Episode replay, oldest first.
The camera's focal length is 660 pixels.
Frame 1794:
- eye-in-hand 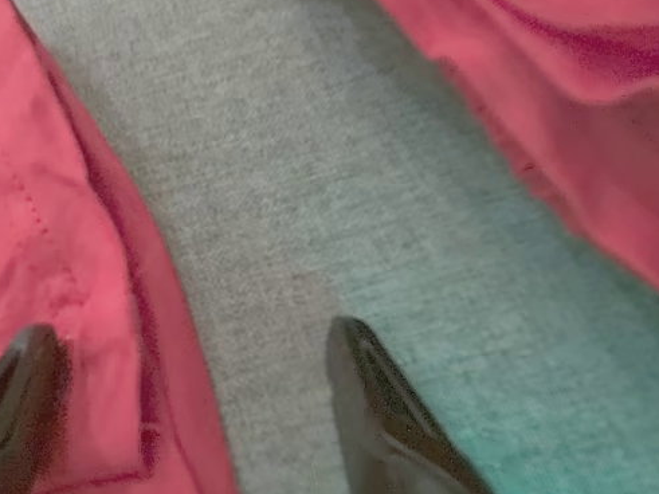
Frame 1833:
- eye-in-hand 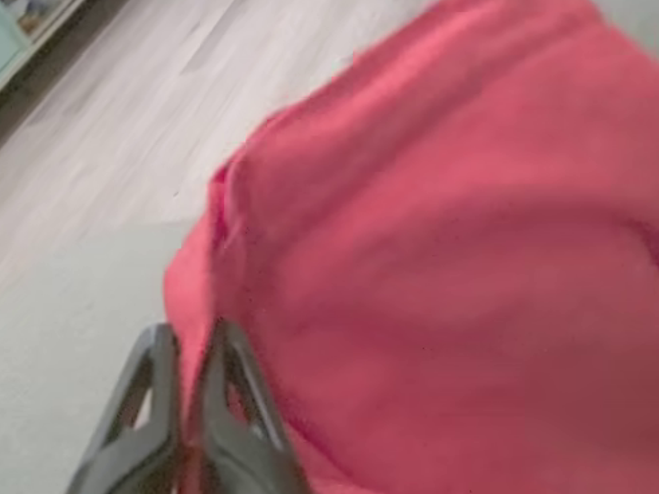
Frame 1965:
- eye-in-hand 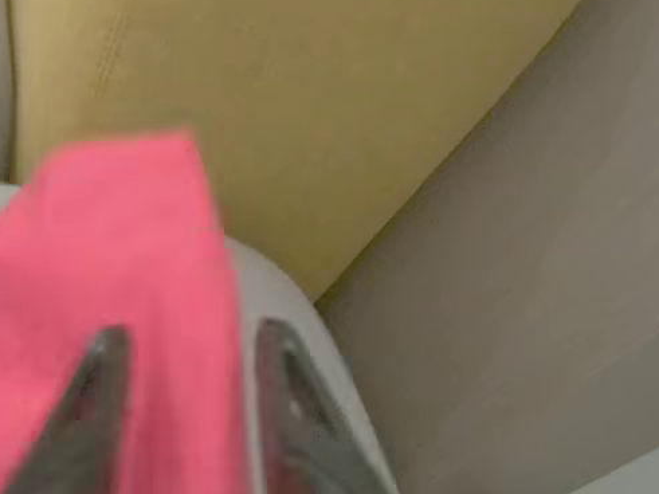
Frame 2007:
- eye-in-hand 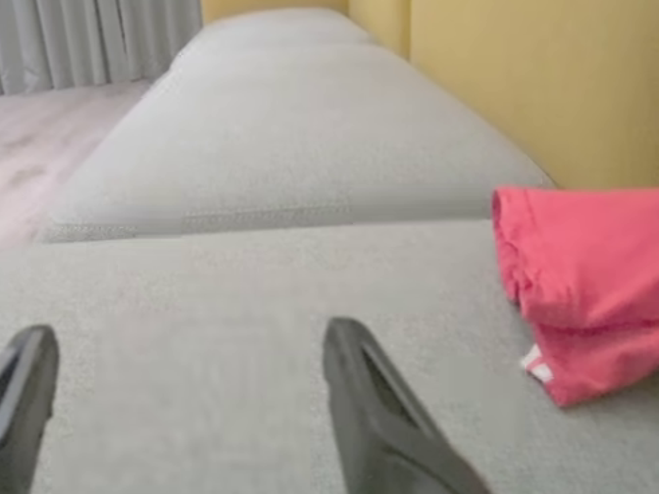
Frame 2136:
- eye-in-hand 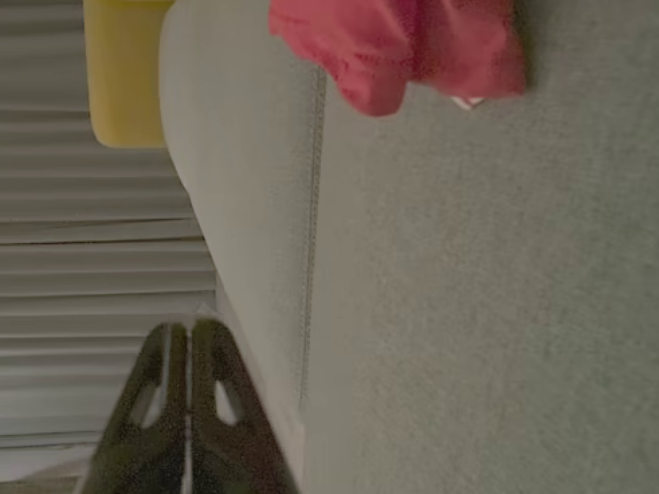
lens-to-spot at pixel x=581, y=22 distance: 177 millimeters
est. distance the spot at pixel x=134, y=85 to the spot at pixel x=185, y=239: 1275 millimeters
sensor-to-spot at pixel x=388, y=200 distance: 282 millimeters
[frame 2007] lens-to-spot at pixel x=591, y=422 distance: 280 millimeters
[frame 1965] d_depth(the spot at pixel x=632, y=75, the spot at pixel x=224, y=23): 82 millimeters
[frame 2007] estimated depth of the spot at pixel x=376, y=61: 1315 millimeters
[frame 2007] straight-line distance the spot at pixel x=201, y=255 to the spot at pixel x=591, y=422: 254 millimeters
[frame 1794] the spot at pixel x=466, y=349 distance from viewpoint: 101 millimeters
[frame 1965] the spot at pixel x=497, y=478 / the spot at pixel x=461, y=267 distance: 200 millimeters
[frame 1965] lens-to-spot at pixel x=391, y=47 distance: 432 millimeters
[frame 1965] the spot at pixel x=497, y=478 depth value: 606 millimeters
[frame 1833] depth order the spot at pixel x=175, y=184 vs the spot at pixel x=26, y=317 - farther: the spot at pixel x=175, y=184
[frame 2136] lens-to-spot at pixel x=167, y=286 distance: 3866 millimeters
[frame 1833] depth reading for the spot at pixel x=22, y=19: 2356 millimeters
